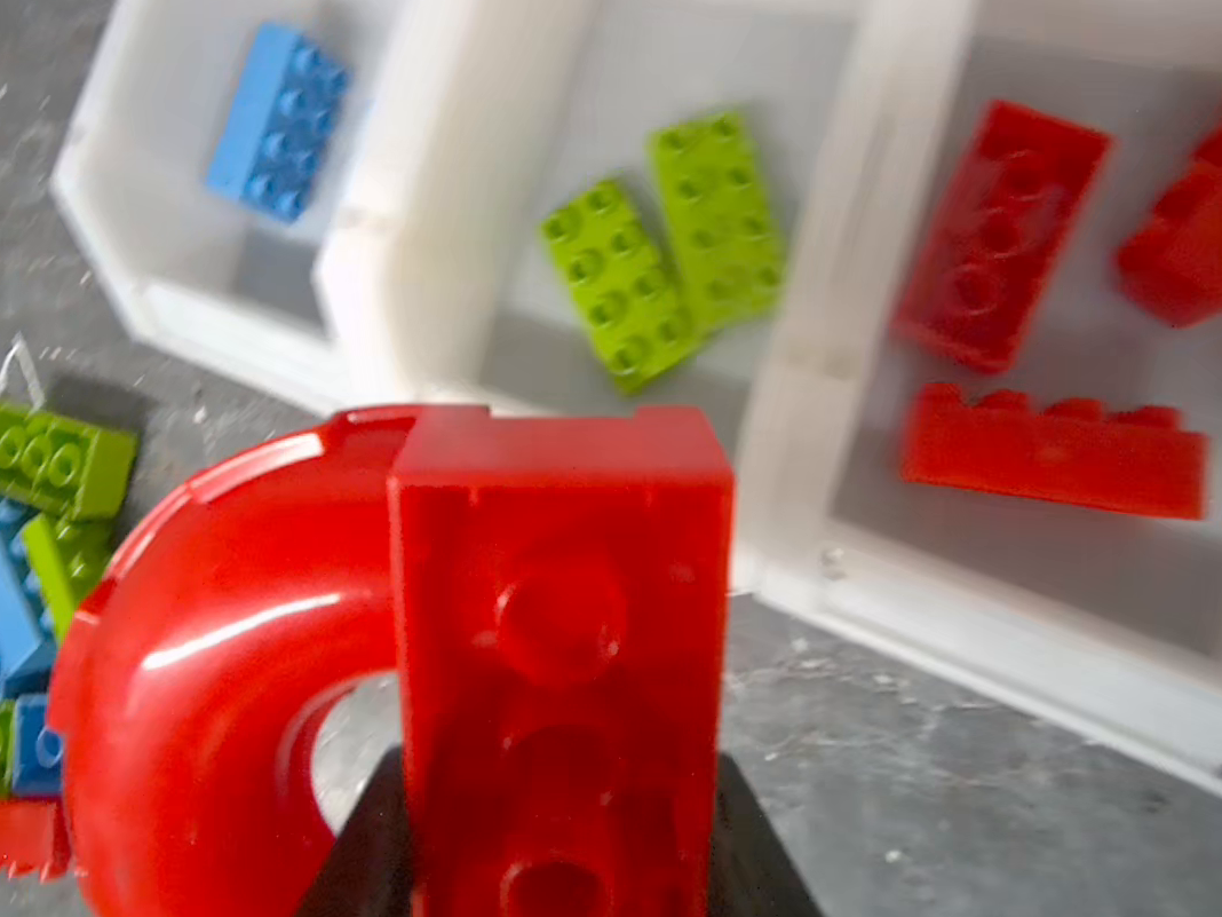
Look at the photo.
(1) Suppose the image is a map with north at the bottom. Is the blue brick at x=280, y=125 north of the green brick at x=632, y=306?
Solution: no
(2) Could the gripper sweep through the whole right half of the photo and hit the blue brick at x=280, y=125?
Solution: no
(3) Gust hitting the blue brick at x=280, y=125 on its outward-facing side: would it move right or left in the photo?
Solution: right
